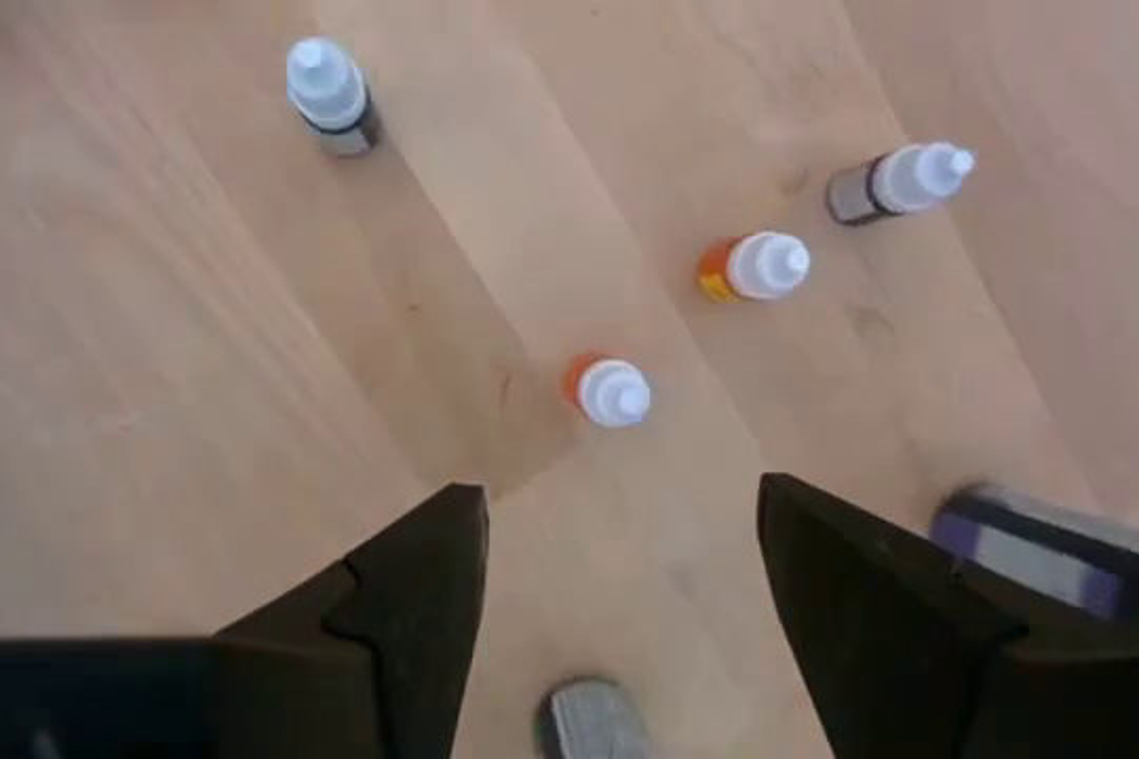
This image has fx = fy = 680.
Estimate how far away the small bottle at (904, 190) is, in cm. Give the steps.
True size ≈ 1.6 cm
Edge pixels: (892, 155), (911, 211)
Size in pixels = √((911 − 892)² + (211 − 155)²) = 59 px
Depth = focal length × true size ÷ size in pixels = 680 × 1.6 ÷ 59 = 18.4 cm
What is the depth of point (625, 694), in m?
0.225
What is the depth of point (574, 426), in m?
0.215
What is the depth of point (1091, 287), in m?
0.235
